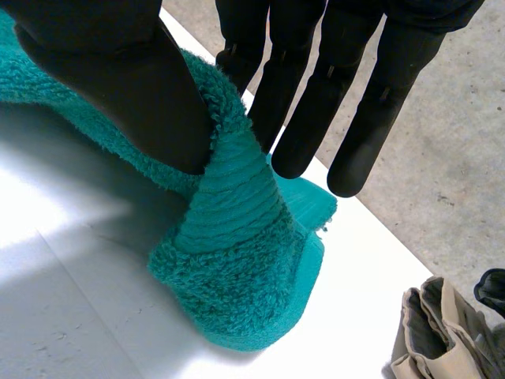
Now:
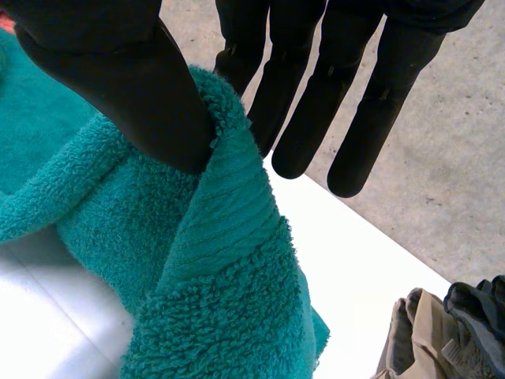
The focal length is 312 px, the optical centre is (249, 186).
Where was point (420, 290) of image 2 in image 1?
[441, 279]
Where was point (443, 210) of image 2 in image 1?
[455, 210]
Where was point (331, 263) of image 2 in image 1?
[340, 238]
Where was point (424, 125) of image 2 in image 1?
[451, 116]
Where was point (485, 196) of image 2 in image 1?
[503, 200]
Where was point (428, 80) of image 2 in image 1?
[463, 67]
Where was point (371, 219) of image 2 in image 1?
[375, 211]
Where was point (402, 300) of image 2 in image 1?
[412, 290]
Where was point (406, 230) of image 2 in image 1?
[411, 227]
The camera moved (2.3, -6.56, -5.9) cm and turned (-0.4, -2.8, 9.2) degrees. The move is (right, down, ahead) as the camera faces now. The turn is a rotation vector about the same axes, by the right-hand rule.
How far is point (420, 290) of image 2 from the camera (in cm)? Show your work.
Same point in image 1: (441, 279)
Lens distortion: small
Without the rotation = (441, 279) rotated by (0.4, 2.8, -9.2) degrees = (475, 246)
Parallax in x = 475 − 420 = 55 px
Pixels from centre = 475 − 249 = 226 px
Depth = (focal length × move right − pixels from centre × move ahead) ÷ parallax = (312 × 2.3 − 226 × (-5.9)) ÷ 55 = (717.6 − (-1333.4)) ÷ 55 = 2051 ÷ 55 = 37.3 cm
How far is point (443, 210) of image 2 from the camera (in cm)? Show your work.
Same point in image 1: (455, 210)
Lens distortion: small
Without the rotation = (455, 210) rotated by (0.4, 2.8, -9.2) degrees = (479, 173)
Parallax in y = 173 − 210 = -37 px
Pixels from centre = 173 − 186 = -13 px
Depth = (focal length × move down − pixels from centre × move ahead) ÷ parallax = (312 × (-6.56) − (-13) × (-5.9)) ÷ (-37) = (-2046.72 − 76.7) ÷ (-37) = -2123.42 ÷ (-37) = 57.4 cm
